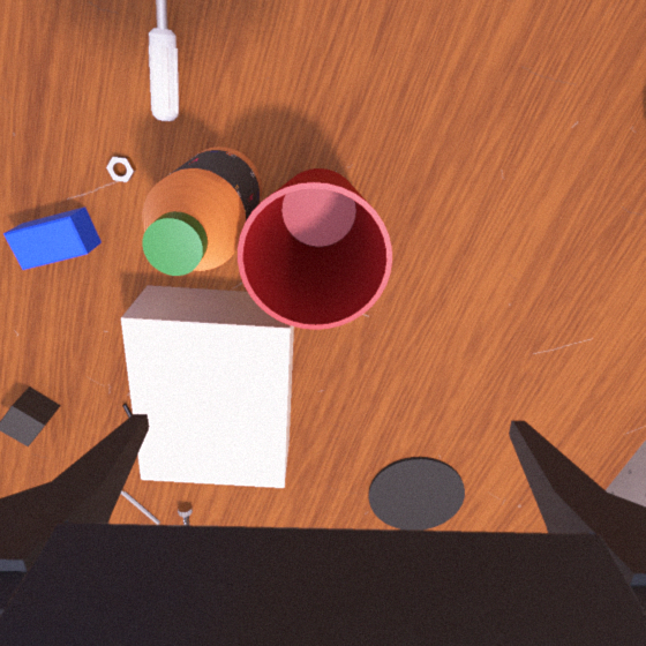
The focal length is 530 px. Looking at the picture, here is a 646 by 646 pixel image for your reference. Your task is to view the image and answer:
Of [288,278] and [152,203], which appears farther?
[288,278]

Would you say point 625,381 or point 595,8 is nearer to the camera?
point 595,8

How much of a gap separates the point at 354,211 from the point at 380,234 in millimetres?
96

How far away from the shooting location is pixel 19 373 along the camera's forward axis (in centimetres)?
46.1

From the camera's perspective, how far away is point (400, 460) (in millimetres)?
496

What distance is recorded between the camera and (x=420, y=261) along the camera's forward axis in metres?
0.409

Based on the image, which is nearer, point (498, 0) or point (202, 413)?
point (498, 0)

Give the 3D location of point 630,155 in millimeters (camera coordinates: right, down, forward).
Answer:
(217, -118, 371)

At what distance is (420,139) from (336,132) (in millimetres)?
59

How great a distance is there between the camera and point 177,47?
345mm

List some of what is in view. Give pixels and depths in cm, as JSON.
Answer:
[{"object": "block", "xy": [53, 238], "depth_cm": 37.5}, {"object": "cup", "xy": [315, 252], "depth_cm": 39.2}, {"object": "bottle", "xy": [200, 211], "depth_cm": 27.5}, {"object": "cube", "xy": [28, 417], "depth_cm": 44.4}, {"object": "box", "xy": [210, 385], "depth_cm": 39.2}, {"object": "coaster", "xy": [417, 493], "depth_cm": 51.2}]

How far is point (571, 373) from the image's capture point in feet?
1.485

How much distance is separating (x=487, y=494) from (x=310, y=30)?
1.421 ft

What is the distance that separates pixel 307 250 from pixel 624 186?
9.24 inches

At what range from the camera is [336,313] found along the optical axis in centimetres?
31.8

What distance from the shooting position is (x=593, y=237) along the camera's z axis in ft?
1.306

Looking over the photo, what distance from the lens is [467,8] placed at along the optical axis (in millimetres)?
333

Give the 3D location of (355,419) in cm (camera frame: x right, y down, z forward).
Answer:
(3.0, 8.8, 47.8)
